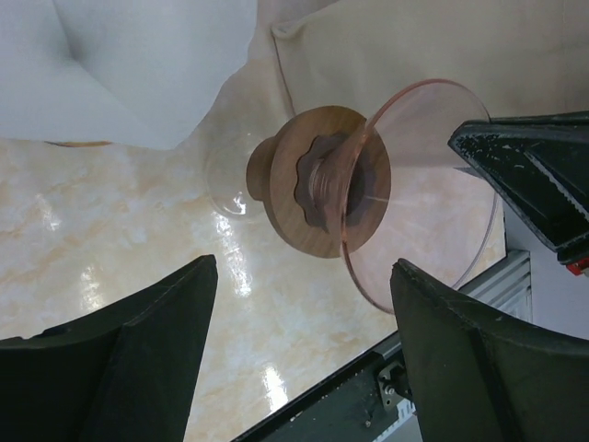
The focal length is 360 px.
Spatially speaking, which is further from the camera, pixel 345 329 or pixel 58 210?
pixel 345 329

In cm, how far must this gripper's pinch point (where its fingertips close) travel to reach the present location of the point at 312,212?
7.8

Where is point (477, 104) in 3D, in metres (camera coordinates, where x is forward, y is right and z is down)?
(0.183, 0.091, -0.060)

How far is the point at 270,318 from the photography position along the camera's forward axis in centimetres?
39.2

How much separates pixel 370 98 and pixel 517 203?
16.5 centimetres

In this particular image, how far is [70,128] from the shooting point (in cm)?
9.2

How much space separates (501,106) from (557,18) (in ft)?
0.185

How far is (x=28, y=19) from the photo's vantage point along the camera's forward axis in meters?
0.142

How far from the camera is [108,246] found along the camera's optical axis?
0.299 metres

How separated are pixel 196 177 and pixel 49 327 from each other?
0.170 m

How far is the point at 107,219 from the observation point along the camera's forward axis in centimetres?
29.6

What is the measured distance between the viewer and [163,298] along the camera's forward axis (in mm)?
98

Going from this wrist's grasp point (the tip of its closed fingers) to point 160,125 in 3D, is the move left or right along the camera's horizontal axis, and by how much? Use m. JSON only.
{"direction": "left", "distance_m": 0.041}

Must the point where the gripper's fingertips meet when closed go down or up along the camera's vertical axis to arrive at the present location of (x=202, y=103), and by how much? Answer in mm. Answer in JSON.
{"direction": "up", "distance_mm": 55}

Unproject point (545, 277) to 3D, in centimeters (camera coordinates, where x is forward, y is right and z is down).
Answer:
(67.0, 46.3, 10.5)

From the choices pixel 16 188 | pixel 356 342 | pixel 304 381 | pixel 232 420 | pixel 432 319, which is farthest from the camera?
pixel 356 342

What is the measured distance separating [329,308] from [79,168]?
298mm

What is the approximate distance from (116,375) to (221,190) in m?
0.283

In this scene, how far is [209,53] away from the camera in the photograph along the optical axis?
0.109 metres

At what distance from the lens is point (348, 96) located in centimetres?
32.5

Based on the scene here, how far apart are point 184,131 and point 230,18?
39mm

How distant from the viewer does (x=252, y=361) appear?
1.271 ft

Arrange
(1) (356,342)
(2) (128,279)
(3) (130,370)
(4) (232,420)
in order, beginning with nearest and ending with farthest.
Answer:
1. (3) (130,370)
2. (2) (128,279)
3. (4) (232,420)
4. (1) (356,342)

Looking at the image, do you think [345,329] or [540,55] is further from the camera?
[345,329]

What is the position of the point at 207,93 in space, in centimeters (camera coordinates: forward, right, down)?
(11.0, -2.8, -3.9)

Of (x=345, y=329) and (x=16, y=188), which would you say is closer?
(x=16, y=188)

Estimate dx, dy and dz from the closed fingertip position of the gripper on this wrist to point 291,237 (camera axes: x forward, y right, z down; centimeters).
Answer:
(7.3, -0.6, -1.0)
